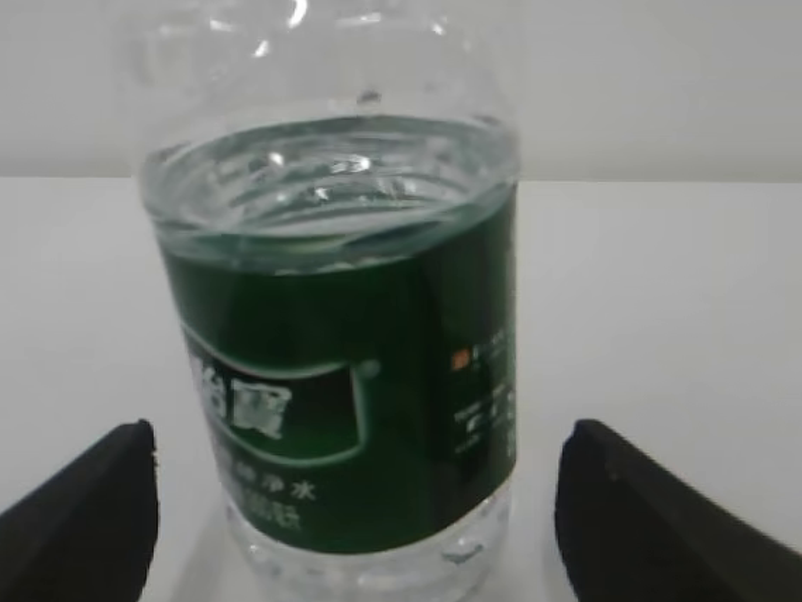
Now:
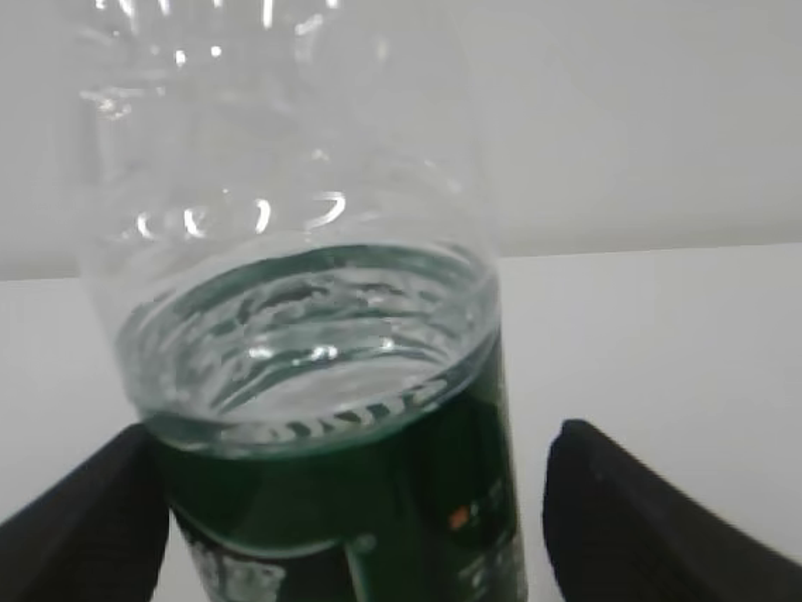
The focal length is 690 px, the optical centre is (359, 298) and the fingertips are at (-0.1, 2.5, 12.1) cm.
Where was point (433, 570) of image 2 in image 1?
[432, 406]
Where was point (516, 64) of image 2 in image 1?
out of view
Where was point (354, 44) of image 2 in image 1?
out of view
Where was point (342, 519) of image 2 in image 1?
[350, 342]
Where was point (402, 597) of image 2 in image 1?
[400, 428]
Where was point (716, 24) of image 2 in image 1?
out of view
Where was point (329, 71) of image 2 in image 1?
out of view
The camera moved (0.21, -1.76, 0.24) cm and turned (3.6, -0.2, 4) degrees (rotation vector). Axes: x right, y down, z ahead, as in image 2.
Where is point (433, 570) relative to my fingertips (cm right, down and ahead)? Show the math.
In image 1: (432, 406)
Lens distortion: small
With the camera's turn undone = (432, 406) rotated by (-3.6, 0.2, -4) degrees = (444, 445)
Disparity in y = 445 - 570 = -125 px
Pixels from centre = 445 - 298 = 147 px
Depth = (focal length × move down - pixels from centre × move ahead) / disparity = (690 × (-1.76) - 147 × 0.24) / (-125) = (-1214.4 - 35.28) / (-125) = -1249.68 / (-125) = 10.0 cm
Right of the camera = (x - centre x) × depth / focal length = (433 - 359) × 10.0 / 690 = 1.1 cm
Down from the camera = (y - centre y) × depth / focal length = (570 - 298) × 10.0 / 690 = 3.9 cm
Offset = (right, down, depth) - fingertips = (1.1, 3.9, 10.0) - (-0.1, 2.5, 12.1) = (1.2, 1.4, -2.1) cm
Is that point where the fingertips would close? maybe
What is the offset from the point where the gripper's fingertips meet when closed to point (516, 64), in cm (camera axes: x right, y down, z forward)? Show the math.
In image 1: out of view, so can't triangulate
Estimated depth ≈ 29.5 cm
Right of the camera = (x - centre x) × depth / focal length = (516 - 359) × 29.5 / 690 = 6.7 cm
Down from the camera = (y - centre y) × depth / focal length = (64 - 298) × 29.5 / 690 = -10.0 cm
Offset = (right, down, depth) - fingertips = (6.7, -10.0, 29.5) - (-0.1, 2.5, 12.1) = (6.8, -12.5, 17.4) cm
Is that point where the fingertips would close? no
